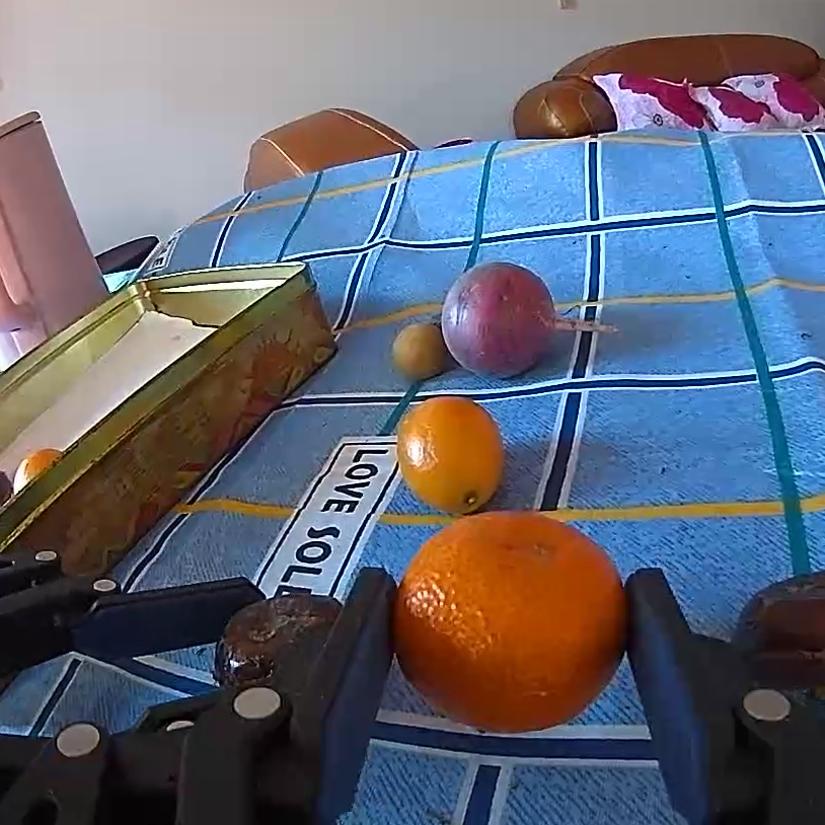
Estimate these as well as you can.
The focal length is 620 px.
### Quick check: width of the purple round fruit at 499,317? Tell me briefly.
1.9 inches

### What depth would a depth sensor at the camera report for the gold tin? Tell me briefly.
Approximately 10.3 inches.

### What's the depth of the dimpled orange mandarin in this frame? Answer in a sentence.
I'd say 3.9 inches.

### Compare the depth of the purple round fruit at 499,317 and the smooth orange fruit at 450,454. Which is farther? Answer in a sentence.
The farther one is the purple round fruit.

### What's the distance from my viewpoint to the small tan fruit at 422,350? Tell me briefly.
Roughly 11.1 inches from the viewpoint.

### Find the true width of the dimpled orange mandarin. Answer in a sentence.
I'd put it at 1.7 inches.

